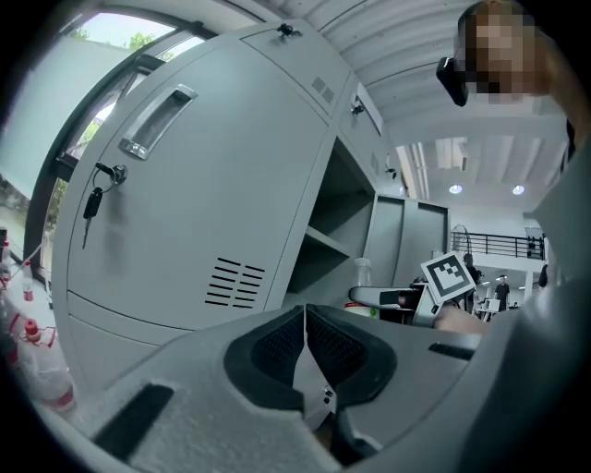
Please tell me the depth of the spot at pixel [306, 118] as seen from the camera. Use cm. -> Approximately 21.4 centimeters.
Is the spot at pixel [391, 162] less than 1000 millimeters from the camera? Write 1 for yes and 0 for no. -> 1
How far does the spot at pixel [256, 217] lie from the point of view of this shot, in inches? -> It's 7.0 inches away.
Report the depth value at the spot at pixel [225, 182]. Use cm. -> Somewhere near 14.7 centimeters.
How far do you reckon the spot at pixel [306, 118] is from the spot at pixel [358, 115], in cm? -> Roughly 28.2 centimeters.
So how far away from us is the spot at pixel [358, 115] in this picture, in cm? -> I'd say 34.6 centimeters.
